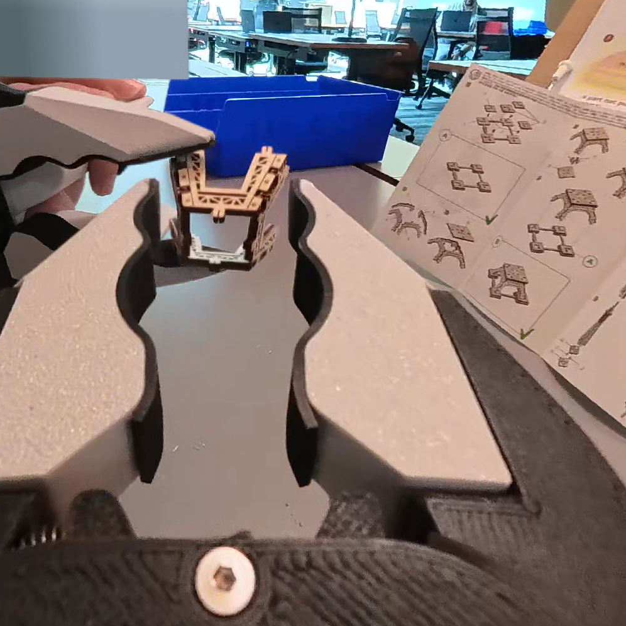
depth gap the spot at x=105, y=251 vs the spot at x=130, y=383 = 0.022 m.
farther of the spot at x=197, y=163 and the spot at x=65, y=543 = The spot at x=197, y=163.
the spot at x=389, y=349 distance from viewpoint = 0.086 m.
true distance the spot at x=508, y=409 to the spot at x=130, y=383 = 0.054 m.
